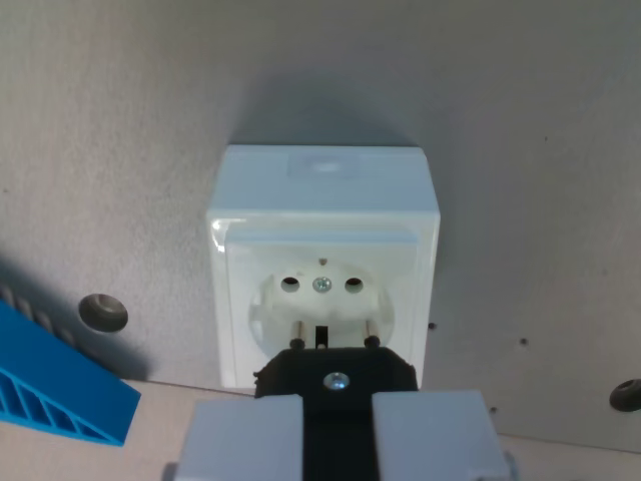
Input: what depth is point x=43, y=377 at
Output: around 0.200 m
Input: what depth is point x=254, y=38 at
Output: around 0.172 m
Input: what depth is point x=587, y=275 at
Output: around 0.210 m
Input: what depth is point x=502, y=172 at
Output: around 0.192 m
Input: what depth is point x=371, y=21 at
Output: around 0.170 m
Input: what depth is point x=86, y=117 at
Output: around 0.184 m
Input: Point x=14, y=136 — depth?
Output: around 0.187 m
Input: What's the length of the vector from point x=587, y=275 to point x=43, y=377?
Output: around 0.185 m
